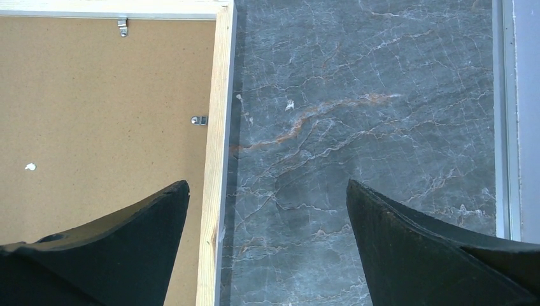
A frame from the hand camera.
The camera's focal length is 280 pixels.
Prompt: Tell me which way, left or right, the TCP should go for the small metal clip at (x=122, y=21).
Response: left

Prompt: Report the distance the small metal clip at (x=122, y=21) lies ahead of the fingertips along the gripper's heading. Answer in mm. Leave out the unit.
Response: 186

